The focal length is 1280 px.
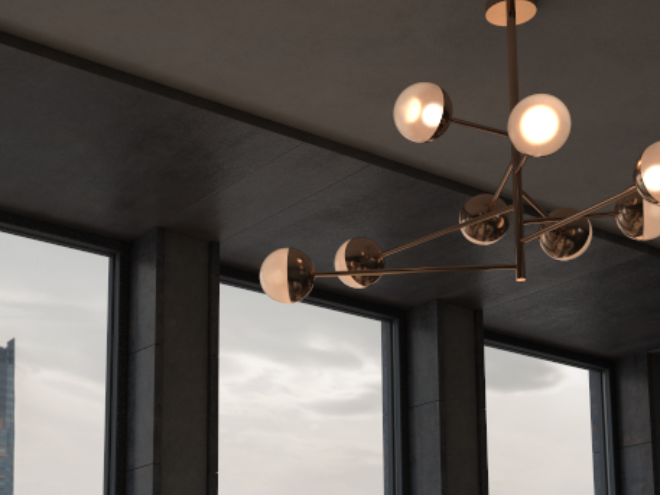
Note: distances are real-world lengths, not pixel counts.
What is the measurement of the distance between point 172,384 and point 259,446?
0.80 m

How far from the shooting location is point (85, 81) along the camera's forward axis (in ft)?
16.4

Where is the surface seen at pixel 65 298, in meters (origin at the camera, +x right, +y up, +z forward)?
(-1.30, -0.24, 6.28)

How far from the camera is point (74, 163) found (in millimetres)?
5694

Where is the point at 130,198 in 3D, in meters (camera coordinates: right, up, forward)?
(-0.94, 0.23, 6.07)

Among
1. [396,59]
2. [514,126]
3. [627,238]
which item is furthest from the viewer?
[627,238]

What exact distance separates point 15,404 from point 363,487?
7.20 feet

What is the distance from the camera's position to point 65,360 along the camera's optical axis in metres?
6.18

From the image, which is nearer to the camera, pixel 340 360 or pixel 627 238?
pixel 627 238

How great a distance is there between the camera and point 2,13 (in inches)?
183

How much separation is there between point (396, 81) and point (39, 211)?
197 centimetres

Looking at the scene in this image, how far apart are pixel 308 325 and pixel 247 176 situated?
159 centimetres

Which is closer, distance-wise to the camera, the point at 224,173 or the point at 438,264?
the point at 224,173

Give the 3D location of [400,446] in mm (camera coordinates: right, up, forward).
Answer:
(417, -1147, 7404)

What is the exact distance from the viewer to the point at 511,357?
8.29 meters

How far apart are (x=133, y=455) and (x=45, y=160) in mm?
1492

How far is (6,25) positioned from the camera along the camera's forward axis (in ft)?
15.4

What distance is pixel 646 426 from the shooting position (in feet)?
28.0

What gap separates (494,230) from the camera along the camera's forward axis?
16.3 feet

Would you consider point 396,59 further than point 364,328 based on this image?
No

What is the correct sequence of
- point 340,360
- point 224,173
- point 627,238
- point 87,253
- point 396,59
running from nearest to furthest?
1. point 396,59
2. point 224,173
3. point 87,253
4. point 627,238
5. point 340,360

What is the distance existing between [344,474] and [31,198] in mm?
2379

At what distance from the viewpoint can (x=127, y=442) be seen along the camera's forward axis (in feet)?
20.3
